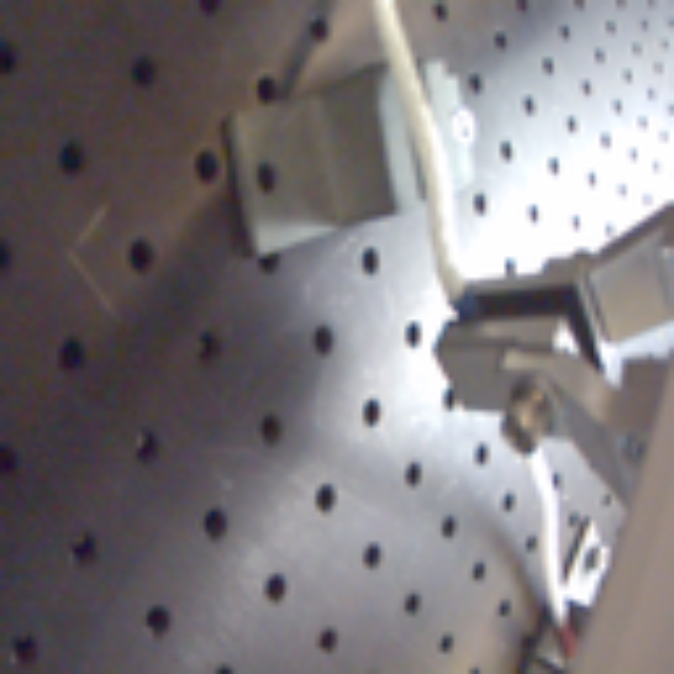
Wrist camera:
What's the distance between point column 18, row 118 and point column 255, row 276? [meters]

0.070 m.

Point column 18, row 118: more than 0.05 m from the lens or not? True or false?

True.

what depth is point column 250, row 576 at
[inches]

5.9 in.

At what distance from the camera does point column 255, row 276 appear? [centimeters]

15.0 cm.

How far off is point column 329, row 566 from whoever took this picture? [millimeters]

166 mm.

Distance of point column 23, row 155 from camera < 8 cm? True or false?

False.

